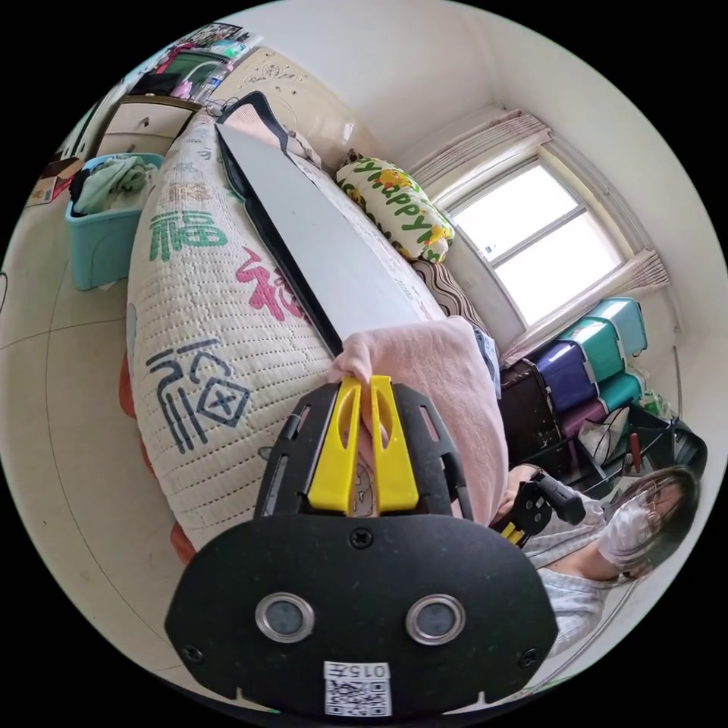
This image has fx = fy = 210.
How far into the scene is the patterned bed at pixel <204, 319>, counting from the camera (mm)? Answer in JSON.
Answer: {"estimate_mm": 138}
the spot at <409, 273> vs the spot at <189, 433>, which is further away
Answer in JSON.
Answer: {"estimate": "spot at <409, 273>"}
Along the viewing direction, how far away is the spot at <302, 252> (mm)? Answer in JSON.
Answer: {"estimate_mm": 272}
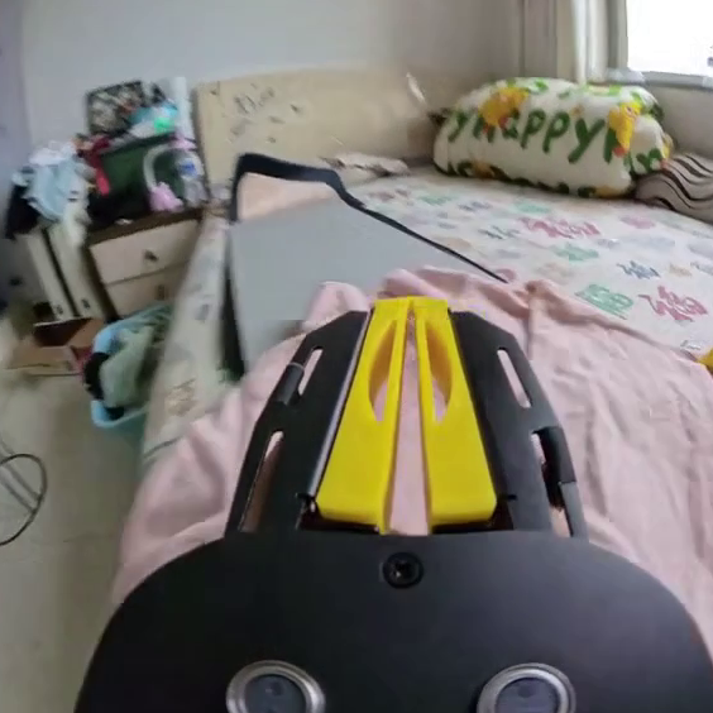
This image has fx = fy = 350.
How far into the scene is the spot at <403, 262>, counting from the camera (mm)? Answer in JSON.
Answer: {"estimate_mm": 711}
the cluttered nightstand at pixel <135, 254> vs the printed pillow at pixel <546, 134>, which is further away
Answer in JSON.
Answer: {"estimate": "cluttered nightstand"}
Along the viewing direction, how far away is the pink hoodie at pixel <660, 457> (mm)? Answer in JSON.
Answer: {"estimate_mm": 244}
